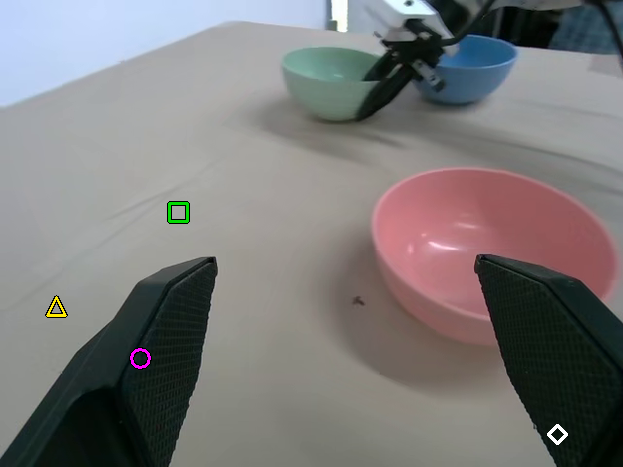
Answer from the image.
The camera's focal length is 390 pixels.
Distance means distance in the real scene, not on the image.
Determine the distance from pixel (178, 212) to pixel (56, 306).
4.9 inches.
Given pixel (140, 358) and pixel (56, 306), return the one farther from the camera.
Pixel (56, 306).
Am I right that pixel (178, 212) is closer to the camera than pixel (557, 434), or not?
No.
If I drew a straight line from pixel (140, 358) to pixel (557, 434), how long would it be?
2.9 inches.
